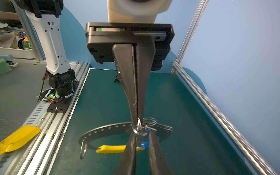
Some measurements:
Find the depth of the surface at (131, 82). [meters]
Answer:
About 0.097 m
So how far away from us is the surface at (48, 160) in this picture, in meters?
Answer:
About 0.306 m
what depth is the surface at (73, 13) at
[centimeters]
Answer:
About 57.4 cm
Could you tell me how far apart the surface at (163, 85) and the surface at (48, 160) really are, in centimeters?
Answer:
About 65.5 cm
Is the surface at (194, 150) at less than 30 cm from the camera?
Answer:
No
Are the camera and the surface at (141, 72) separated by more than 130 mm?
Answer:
No
